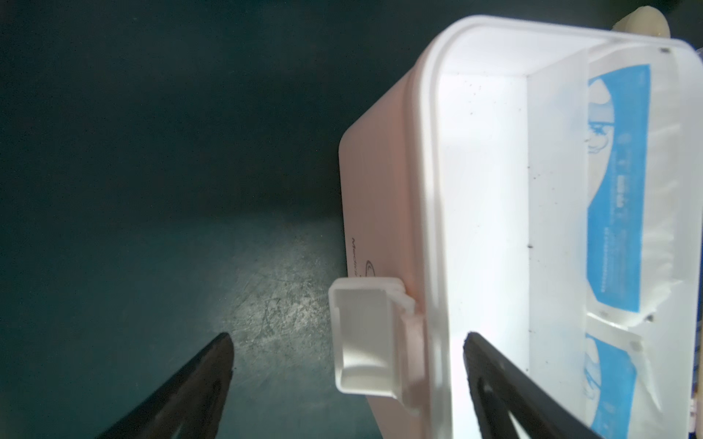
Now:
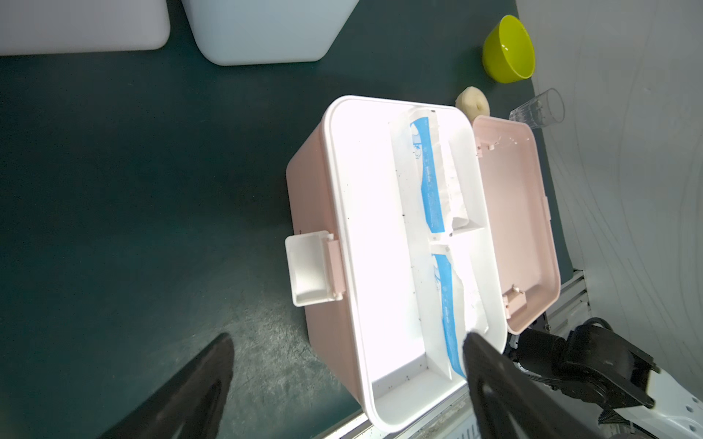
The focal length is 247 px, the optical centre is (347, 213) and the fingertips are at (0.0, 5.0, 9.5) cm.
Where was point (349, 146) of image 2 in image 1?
[453, 120]
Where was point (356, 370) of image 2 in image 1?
out of view
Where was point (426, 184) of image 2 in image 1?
[608, 210]
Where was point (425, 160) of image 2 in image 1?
[617, 160]
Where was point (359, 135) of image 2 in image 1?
[473, 99]
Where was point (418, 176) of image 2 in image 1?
[588, 188]
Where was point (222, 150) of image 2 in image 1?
[255, 116]
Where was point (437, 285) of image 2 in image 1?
[588, 389]
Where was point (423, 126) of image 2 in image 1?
[630, 85]
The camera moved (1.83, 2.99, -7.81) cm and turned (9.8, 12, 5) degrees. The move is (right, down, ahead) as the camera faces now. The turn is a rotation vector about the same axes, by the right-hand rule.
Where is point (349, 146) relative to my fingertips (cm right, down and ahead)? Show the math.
Same point in image 1: (453, 120)
Lens distortion: small
With the camera's turn undone = (453, 120) rotated by (-9.8, -12, -5) degrees = (387, 164)
Shift in x = 387 − 349 = 38 px
Pixels from centre = 387 − 347 = 40 px
Depth = (focal length × move right − pixels from centre × move ahead) / shift = (247 × 1.83 − 40 × (-7.81)) / 38 = (452.01 − (-312.4)) / 38 = 764.41 / 38 = 20.1 cm
Right of the camera ≈ 0.1 cm
Down from the camera ≈ -5.1 cm
From the fingertips = (right, down, depth) − fingertips = (0.1, -5.1, 20.1) − (0.0, 5.0, 9.5) = (0.1, -10.1, 10.6) cm
If I closed now, would that point be between the fingertips? no
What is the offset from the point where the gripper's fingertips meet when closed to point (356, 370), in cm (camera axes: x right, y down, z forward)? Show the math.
Same point in image 1: out of view, so can't triangulate
Depth ≈ 16.0 cm
Right of the camera ≈ 0.5 cm
Down from the camera ≈ 9.6 cm
From the fingertips = (right, down, depth) − fingertips = (0.5, 9.6, 16.0) − (0.0, 5.0, 9.5) = (0.5, 4.6, 6.5) cm
If I closed now, would that point be between the fingertips? no
